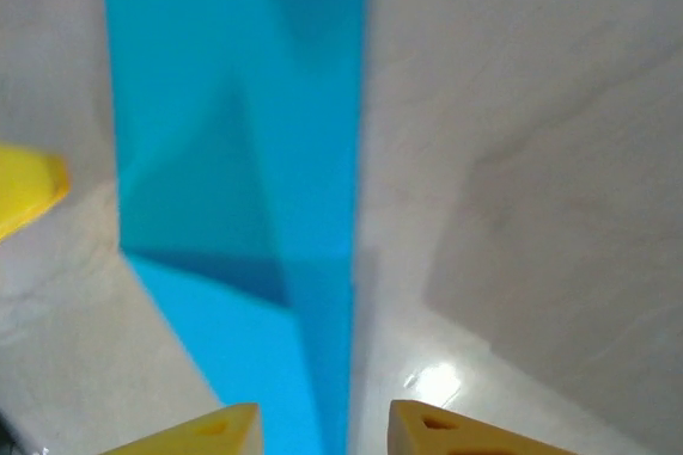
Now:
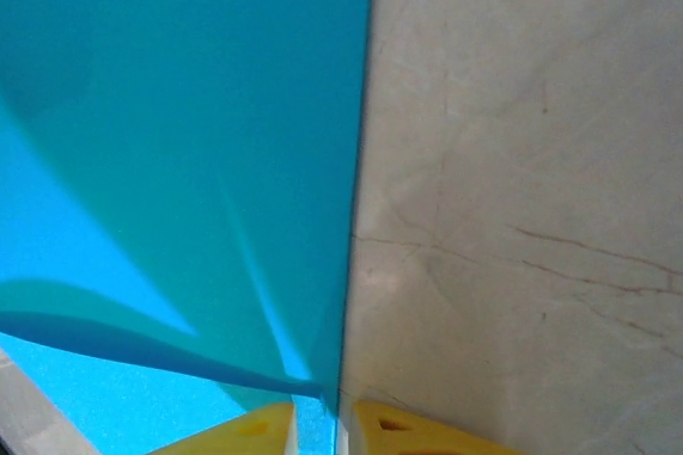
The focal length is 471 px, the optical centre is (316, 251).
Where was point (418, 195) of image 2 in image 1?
[496, 173]
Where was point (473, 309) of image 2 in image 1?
[529, 256]
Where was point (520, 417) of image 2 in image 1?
[557, 335]
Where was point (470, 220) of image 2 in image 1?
[534, 192]
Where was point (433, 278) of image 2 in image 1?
[500, 234]
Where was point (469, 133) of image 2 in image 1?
[540, 132]
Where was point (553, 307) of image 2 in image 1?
[588, 252]
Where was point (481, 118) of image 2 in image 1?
[550, 123]
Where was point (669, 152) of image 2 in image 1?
[673, 149]
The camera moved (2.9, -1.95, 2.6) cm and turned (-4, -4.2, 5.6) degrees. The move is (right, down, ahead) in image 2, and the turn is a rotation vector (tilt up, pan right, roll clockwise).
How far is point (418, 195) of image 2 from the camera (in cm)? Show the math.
Match in image 1: (496, 173)
Lens distortion: small
With the camera's turn undone = (496, 173) rotated by (4, 4.2, -5.6) degrees = (529, 116)
Shift in x = 529 − 418 = 111 px
Pixels from centre = 529 − 316 = 213 px
Depth = (focal length × move right − pixels from centre × move ahead) / shift = (471 × 2.9 − 213 × 2.6) / 111 = (1365.9 − 553.8) / 111 = 812.1 / 111 = 7.3 cm
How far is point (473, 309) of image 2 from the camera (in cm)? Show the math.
Match in image 1: (529, 256)
Lens distortion: small
With the camera's turn undone = (529, 256) rotated by (4, 4.2, -5.6) degrees = (571, 199)
Shift in y = 199 − 309 = -110 px
Pixels from centre = 199 − 251 = -52 px
Depth = (focal length × move down − pixels from centre × move ahead) / shift = (471 × (-1.95) − (-52) × 2.6) / (-110) = (-918.45 − (-135.2)) / (-110) = -783.25 / (-110) = 7.1 cm
